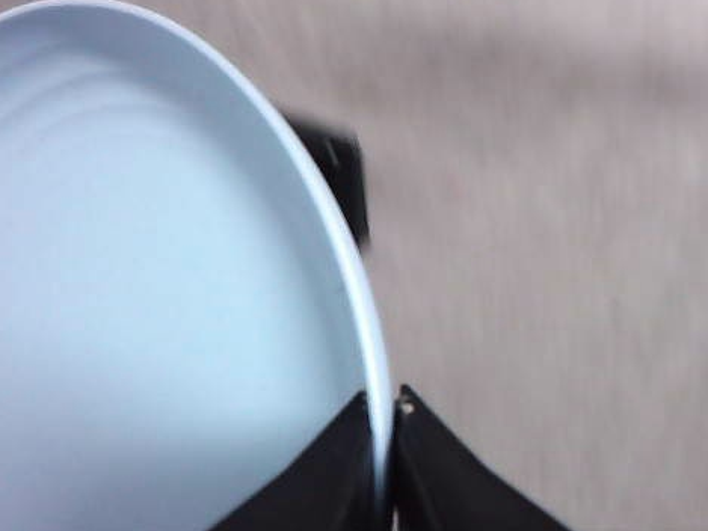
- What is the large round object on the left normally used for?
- It looks like a plate, which is normally used for serving or holding food.
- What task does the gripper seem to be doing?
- Gripping a plate by its rim
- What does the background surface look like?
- It is a blurry, plain greyish-beige surface with faint streaks.
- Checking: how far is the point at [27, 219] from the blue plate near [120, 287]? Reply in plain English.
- Looks like 0.039 m.
